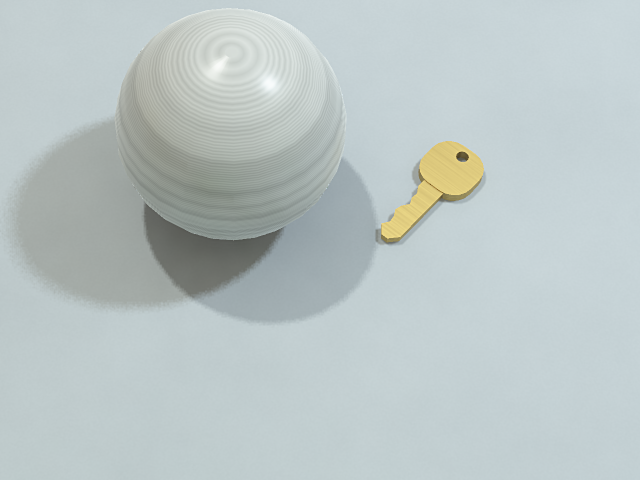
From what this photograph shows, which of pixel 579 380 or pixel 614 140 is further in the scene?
pixel 614 140

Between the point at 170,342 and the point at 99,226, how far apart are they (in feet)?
0.148

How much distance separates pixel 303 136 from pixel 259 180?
1.7 centimetres

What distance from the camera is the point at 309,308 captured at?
430 mm

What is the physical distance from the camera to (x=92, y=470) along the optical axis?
40.0cm

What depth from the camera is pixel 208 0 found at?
488 mm

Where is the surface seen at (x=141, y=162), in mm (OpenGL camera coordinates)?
(-49, 21, -401)

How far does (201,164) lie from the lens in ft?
1.283

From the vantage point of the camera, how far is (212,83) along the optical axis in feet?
1.276

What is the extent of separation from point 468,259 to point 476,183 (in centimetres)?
2.6

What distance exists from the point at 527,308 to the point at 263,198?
0.297ft

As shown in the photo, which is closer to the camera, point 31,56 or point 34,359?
point 34,359

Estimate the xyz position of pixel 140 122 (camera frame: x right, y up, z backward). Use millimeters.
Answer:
(-49, 32, -397)

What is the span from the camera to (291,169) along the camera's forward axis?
0.397 metres

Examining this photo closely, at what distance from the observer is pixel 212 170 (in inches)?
15.41

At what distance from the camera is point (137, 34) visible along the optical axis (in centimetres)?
47.9

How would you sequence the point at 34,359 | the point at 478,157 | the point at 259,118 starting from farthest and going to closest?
the point at 478,157 > the point at 34,359 > the point at 259,118
